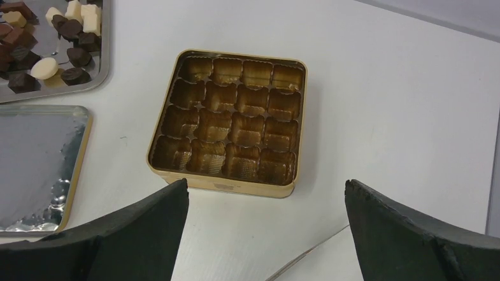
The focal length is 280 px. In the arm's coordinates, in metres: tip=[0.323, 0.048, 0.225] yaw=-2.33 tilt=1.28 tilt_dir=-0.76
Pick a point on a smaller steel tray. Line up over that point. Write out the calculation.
Smaller steel tray: pixel (44, 130)
Where the gripper would land: (265, 232)
Offset right in the image ≈ -0.322 m
Offset up in the image ≈ 0.141 m
Image right, in the arm's axes = (cos(yaw), sin(yaw)) = (cos(-2.33), sin(-2.33)) = (-0.688, -0.725)
Image up, in the arm's axes = (-sin(yaw), cos(yaw)) = (0.725, -0.688)
Move = offset right × image right + offset up × image up = -0.322 × (-0.688, -0.725) + 0.141 × (0.725, -0.688) = (0.324, 0.136) m
Target = tip + move = (0.323, 0.048) + (0.324, 0.136) = (0.647, 0.184) m
Length of the move = √(0.324² + 0.136²) = 0.351 m
Lined up already (within 0.02 m)? 0.351 ≥ 0.02, so no
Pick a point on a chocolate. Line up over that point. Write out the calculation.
Chocolate: pixel (79, 57)
Where the gripper would land: (265, 232)
Offset right in the image ≈ -0.294 m
Offset up in the image ≈ 0.263 m
Image right, in the arm's axes = (cos(yaw), sin(yaw)) = (cos(-2.33), sin(-2.33)) = (-0.688, -0.725)
Image up, in the arm's axes = (-sin(yaw), cos(yaw)) = (0.725, -0.688)
Move = offset right × image right + offset up × image up = -0.294 × (-0.688, -0.725) + 0.263 × (0.725, -0.688) = (0.393, 0.032) m
Target = tip + move = (0.323, 0.048) + (0.393, 0.032) = (0.716, 0.080) m
Length of the move = √(0.393² + 0.032²) = 0.394 m
Lined up already (within 0.02 m)? 0.394 ≥ 0.02, so no
